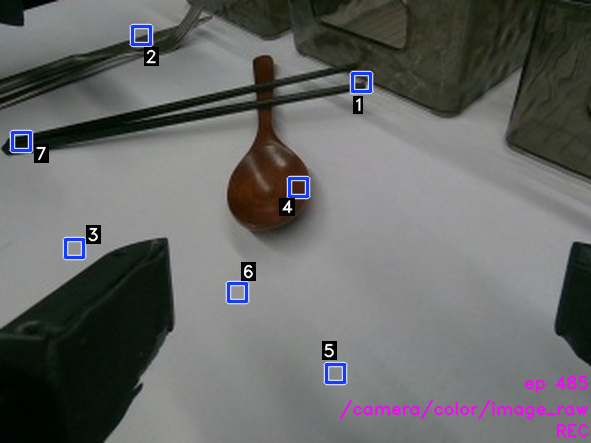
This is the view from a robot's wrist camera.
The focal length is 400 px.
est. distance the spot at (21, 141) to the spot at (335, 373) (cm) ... 26.6
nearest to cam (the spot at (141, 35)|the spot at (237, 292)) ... spot at (237, 292)
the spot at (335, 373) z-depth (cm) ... 14.5
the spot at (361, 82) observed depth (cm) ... 27.3
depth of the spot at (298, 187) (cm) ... 19.1
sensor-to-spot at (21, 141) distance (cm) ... 28.3
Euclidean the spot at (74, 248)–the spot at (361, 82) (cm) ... 20.1
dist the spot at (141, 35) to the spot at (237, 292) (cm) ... 31.4
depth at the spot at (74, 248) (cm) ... 21.2
